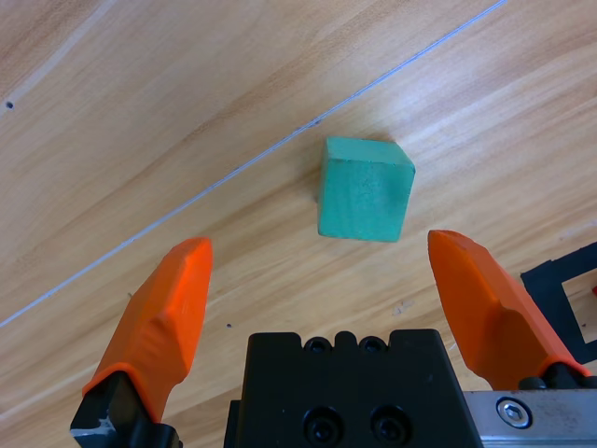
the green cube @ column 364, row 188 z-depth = 7 in
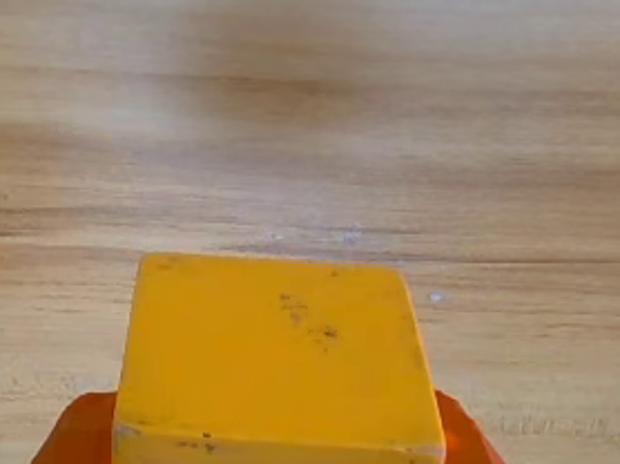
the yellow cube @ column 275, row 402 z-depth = 4 in
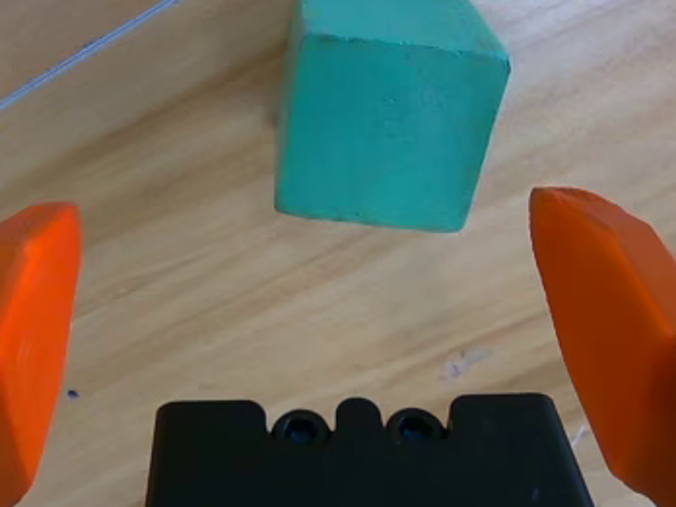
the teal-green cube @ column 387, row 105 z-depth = 6 in
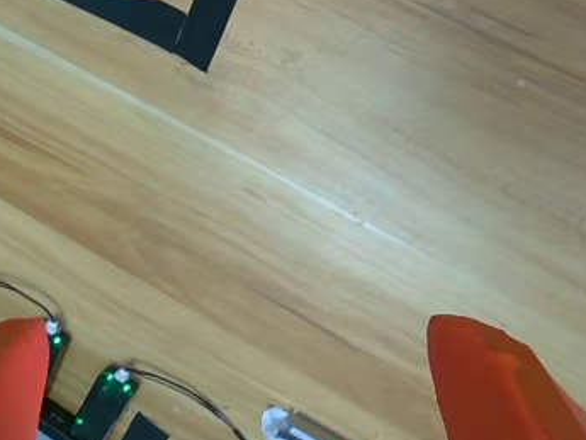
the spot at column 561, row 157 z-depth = 12 in
